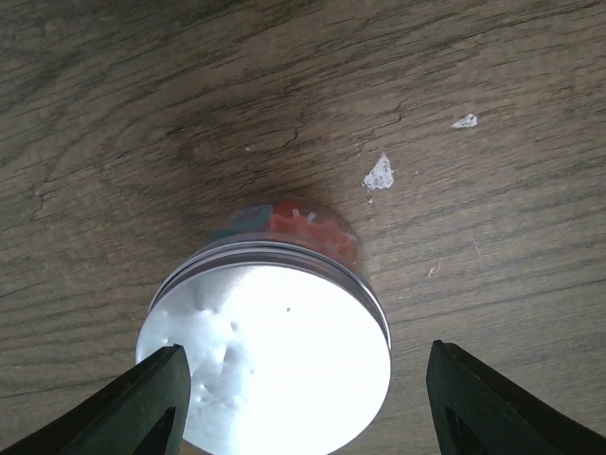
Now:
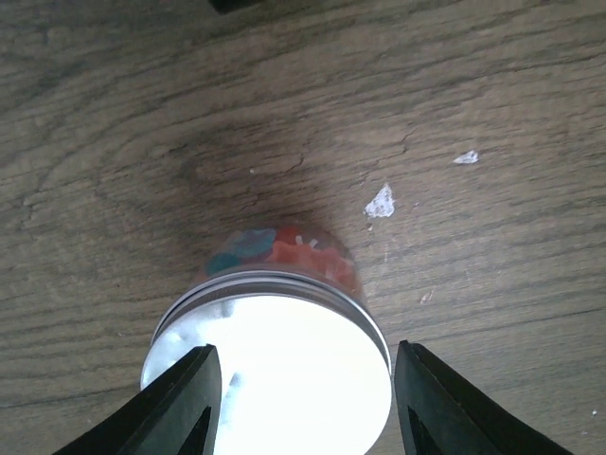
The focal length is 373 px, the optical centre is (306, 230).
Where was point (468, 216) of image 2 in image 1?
[471, 183]
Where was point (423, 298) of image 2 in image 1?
[431, 271]
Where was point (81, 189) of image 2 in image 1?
[87, 176]
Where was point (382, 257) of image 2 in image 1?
[384, 230]
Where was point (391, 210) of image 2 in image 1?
[391, 181]
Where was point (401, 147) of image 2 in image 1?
[396, 115]
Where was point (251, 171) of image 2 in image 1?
[247, 148]
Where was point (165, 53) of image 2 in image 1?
[155, 36]
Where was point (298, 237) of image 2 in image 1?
[295, 210]
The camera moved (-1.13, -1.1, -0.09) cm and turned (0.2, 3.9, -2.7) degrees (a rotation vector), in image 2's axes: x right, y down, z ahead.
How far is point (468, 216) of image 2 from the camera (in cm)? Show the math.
Match in image 1: (471, 183)
Lens distortion: small
Without the rotation = (471, 183) rotated by (-0.2, -3.9, 2.7) degrees = (443, 193)
Shift in x = 443 − 468 = -25 px
Pixels from centre = 443 − 306 = 137 px
Depth = (focal length × move right − pixels from centre × move ahead) ÷ shift = (373 × (-1.13) − 137 × (-0.09)) ÷ (-25) = (-421.49 − (-12.33)) ÷ (-25) = -409.16 ÷ (-25) = 16.4 cm
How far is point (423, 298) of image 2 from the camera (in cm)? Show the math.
Match in image 1: (431, 271)
Lens distortion: small
Without the rotation = (431, 271) rotated by (-0.2, -3.9, 2.7) degrees = (401, 277)
Shift in x = 401 − 423 = -22 px
Pixels from centre = 401 − 306 = 95 px
Depth = (focal length × move right − pixels from centre × move ahead) ÷ shift = (373 × (-1.13) − 95 × (-0.09)) ÷ (-22) = (-421.49 − (-8.55)) ÷ (-22) = -412.94 ÷ (-22) = 18.8 cm
